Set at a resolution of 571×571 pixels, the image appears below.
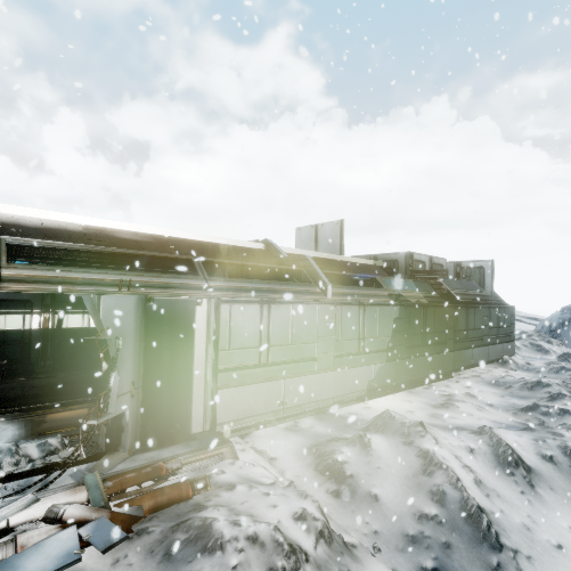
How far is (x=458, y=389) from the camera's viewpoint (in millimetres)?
12967

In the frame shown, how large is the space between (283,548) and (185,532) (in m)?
1.15

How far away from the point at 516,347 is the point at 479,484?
19.4m

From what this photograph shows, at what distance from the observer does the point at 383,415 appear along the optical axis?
26.7ft

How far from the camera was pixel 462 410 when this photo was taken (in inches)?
399

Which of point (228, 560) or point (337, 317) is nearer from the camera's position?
point (228, 560)

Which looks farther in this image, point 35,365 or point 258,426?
point 35,365

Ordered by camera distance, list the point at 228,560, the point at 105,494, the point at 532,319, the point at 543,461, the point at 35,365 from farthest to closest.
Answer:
the point at 532,319
the point at 35,365
the point at 543,461
the point at 105,494
the point at 228,560

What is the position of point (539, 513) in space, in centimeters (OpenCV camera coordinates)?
(422, 381, 620)

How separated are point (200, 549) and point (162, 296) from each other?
161 inches

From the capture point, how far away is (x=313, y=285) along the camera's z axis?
10.2 m

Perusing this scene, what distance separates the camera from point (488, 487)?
648 centimetres

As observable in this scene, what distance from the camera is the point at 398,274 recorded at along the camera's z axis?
16493 millimetres

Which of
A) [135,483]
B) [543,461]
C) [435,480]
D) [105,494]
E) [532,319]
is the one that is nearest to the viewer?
[105,494]

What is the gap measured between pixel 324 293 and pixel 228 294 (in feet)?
10.5

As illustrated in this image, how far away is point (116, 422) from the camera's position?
605cm

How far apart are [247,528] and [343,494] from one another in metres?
2.58

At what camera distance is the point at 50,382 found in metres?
10.9

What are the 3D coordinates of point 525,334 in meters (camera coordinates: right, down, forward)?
(18.32, 3.80, 28.44)

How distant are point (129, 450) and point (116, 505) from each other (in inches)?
55.5

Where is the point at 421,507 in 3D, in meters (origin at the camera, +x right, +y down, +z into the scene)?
(2.13, 3.51, 5.81)

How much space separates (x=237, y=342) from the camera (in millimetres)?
7690

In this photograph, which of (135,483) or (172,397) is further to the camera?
(172,397)
